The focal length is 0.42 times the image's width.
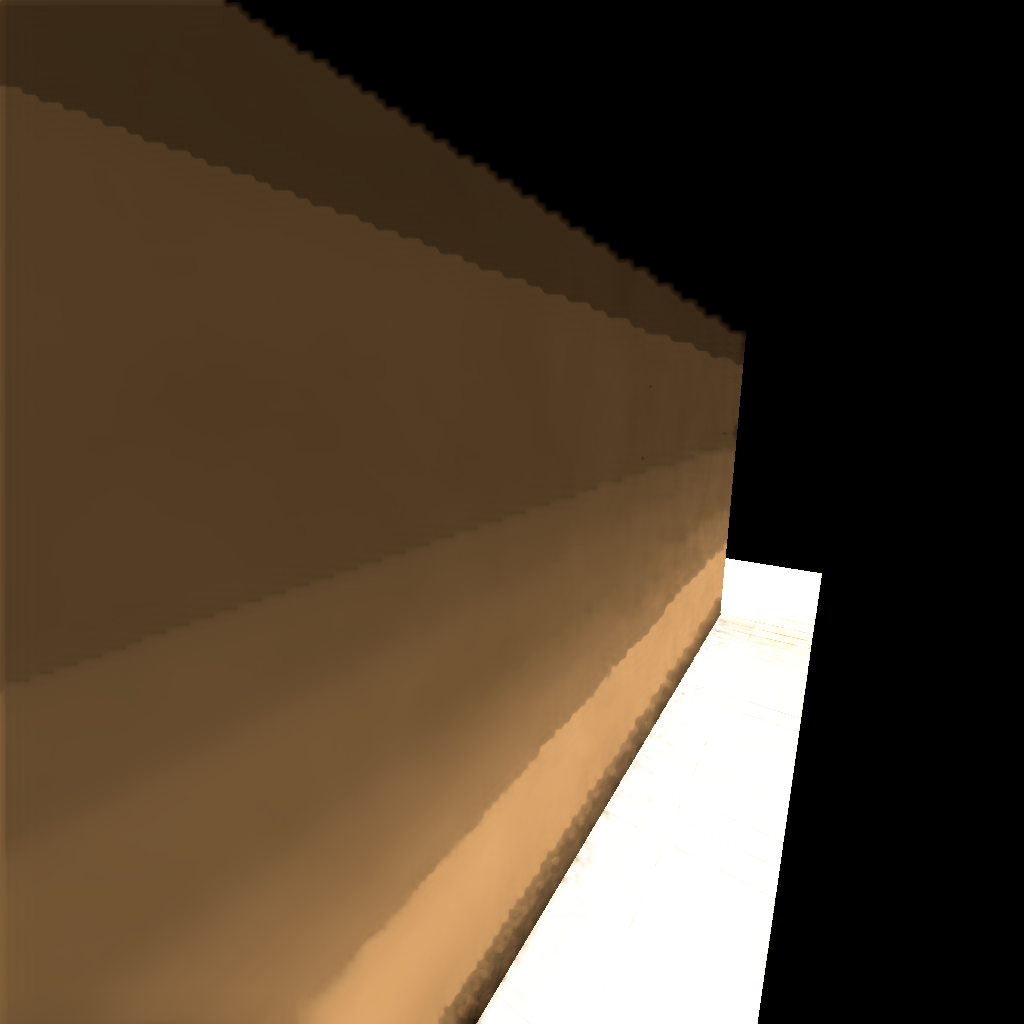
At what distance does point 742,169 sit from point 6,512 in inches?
96.43

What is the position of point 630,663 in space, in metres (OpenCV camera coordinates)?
(0.368, 0.470, 1.421)

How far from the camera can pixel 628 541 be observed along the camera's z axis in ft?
4.210

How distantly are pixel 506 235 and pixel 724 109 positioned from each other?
147.7 cm

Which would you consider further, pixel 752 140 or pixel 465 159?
pixel 752 140

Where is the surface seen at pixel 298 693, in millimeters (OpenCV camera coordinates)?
(-234, 199, 502)

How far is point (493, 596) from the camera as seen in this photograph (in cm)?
78.1

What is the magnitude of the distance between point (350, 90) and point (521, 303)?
1.135 ft

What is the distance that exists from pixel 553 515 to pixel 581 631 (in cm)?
33.9

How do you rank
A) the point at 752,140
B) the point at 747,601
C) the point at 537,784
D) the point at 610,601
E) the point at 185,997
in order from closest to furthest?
the point at 185,997
the point at 537,784
the point at 610,601
the point at 752,140
the point at 747,601

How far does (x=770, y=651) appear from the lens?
7.370ft

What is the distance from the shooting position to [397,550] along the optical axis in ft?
1.950

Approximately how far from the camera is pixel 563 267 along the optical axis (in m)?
0.843

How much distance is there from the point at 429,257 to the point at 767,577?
10.955ft

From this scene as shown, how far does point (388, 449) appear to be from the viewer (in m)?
0.564

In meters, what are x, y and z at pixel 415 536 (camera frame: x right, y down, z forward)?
(-0.130, 0.033, 0.617)

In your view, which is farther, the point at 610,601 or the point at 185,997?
the point at 610,601

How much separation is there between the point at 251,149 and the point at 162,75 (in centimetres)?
6.7

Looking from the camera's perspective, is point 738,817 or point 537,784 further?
point 738,817

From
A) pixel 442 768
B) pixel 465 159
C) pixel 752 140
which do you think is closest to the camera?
pixel 465 159

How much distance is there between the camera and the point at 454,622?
27.75 inches

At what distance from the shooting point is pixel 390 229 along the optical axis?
0.530m

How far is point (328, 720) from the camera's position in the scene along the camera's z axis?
1.764ft
